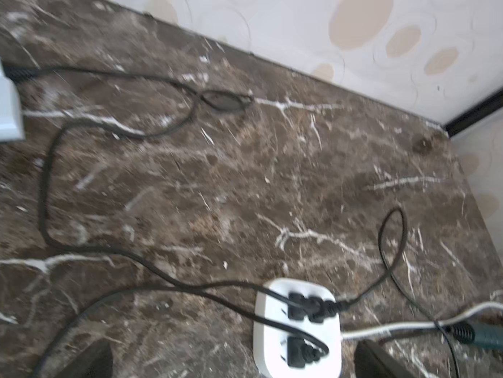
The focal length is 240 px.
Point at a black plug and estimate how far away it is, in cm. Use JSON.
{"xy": [303, 355], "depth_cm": 24.4}
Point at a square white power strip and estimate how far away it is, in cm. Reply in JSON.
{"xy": [320, 373], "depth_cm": 25.4}
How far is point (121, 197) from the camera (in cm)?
27.4
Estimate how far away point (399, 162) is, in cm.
49.4
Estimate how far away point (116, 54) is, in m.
0.338
